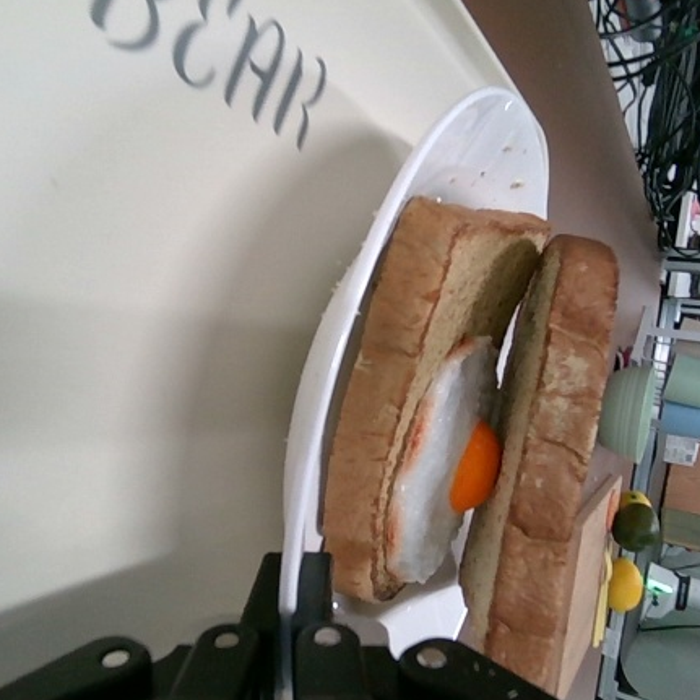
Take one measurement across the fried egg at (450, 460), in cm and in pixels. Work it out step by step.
True size ≈ 8.3 cm
Edges: (413, 582), (489, 338)
Size in the image = √((489 − 413)² + (582 − 338)²) = 256 px
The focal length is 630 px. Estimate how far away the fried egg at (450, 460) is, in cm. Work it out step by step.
Distance from the camera = focal length × true size ÷ size in the image = 630 × 8.3 ÷ 256 = 20.4 cm
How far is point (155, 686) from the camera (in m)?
0.111
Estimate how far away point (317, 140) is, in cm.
19.3
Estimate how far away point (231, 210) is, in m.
0.166
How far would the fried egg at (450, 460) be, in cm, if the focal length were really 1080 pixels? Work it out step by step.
Distance from the camera = focal length × true size ÷ size in the image = 1080 × 8.3 ÷ 256 = 35.0 cm
